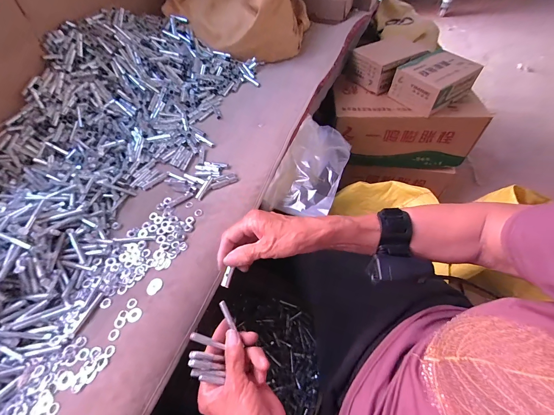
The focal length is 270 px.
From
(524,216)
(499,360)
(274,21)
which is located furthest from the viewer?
(274,21)

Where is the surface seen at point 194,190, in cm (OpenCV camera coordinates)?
(-14.0, -2.9, 44.9)

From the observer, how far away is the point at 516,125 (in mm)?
1077

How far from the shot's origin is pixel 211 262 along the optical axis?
0.39 meters

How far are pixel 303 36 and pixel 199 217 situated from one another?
23.61 inches

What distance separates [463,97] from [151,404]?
879 mm

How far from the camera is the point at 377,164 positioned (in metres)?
0.78

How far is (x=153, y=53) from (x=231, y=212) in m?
0.42

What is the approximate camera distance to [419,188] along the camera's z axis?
1.839 ft

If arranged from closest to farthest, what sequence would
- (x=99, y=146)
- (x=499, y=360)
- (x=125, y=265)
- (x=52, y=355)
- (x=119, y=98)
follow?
(x=499, y=360) < (x=52, y=355) < (x=125, y=265) < (x=99, y=146) < (x=119, y=98)

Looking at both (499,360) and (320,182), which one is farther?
(320,182)

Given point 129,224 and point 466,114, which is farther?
point 466,114

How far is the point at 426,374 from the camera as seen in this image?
25.9 cm

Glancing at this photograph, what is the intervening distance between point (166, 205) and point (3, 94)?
431mm

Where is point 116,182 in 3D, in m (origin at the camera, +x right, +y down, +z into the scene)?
(-0.274, -0.043, 0.454)

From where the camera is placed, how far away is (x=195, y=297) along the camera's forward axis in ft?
1.17

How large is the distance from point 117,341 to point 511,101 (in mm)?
1612

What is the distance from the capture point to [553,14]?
1.55 metres

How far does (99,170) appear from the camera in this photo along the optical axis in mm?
447

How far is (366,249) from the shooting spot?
0.33 meters

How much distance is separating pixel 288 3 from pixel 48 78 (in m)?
0.53

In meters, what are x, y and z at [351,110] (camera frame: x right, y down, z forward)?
(0.191, -0.250, 0.684)

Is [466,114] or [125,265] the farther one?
[466,114]
